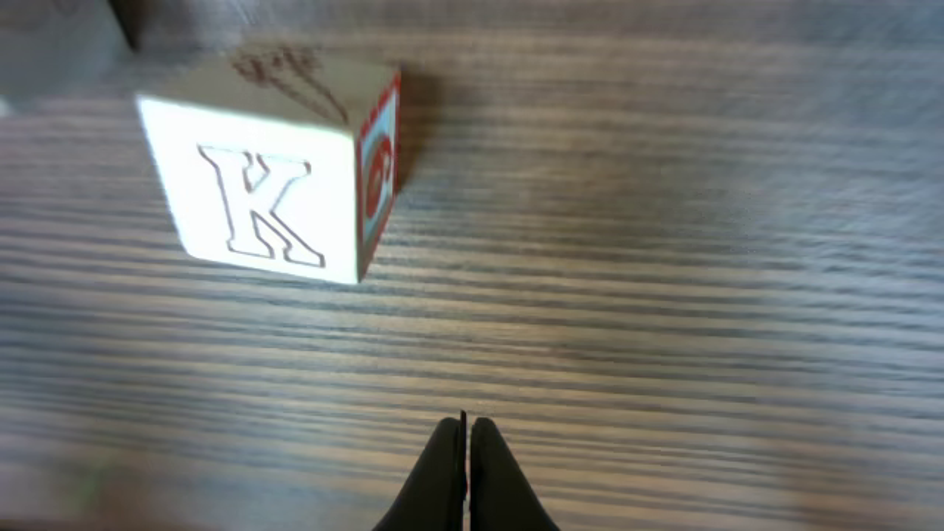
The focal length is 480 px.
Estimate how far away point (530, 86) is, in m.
0.09
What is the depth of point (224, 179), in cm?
7.0
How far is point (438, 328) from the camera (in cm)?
12.8
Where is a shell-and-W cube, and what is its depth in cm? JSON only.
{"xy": [270, 126], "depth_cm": 6.4}
